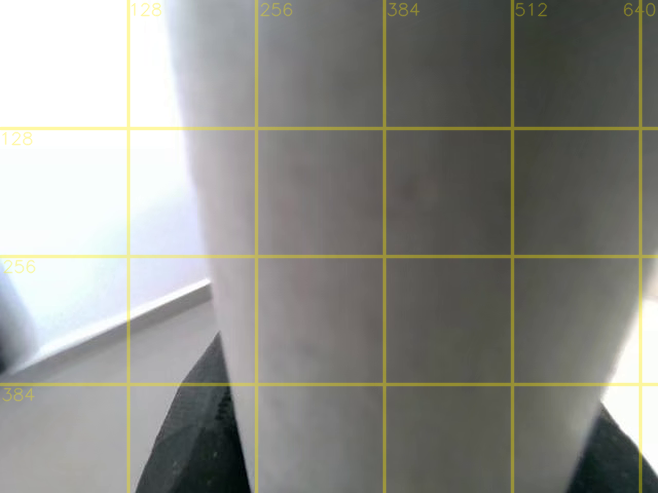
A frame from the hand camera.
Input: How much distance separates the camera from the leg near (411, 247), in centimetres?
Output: 4.6 centimetres
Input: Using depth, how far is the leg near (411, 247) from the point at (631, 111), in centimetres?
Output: 2.6 centimetres
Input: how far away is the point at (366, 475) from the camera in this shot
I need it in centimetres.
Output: 6.1 centimetres
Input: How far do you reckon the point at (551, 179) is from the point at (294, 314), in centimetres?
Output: 3.4 centimetres
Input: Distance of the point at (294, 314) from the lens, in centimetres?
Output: 5.4 centimetres
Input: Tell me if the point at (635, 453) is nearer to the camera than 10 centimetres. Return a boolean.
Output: true
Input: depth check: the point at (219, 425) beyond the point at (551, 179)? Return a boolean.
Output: true
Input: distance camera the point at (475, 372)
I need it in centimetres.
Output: 5.1 centimetres
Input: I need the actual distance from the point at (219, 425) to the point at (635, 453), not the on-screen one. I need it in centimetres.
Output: 6.6 centimetres
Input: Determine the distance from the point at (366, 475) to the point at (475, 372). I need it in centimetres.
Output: 2.4 centimetres
